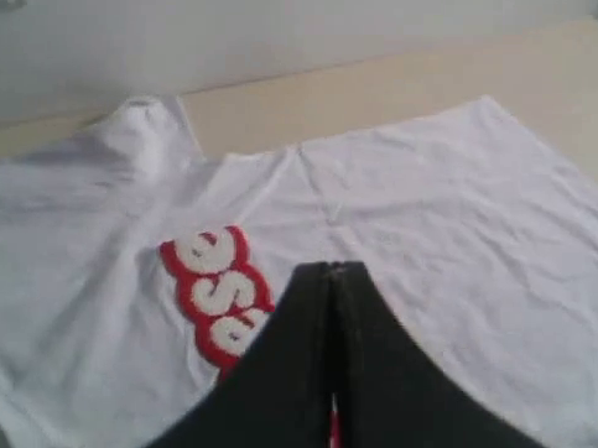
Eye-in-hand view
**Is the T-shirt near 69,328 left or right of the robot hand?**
Hmm, left.

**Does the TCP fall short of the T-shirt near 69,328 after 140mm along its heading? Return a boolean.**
True

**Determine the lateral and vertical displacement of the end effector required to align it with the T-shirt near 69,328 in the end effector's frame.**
You'd move 171mm left and 188mm down.

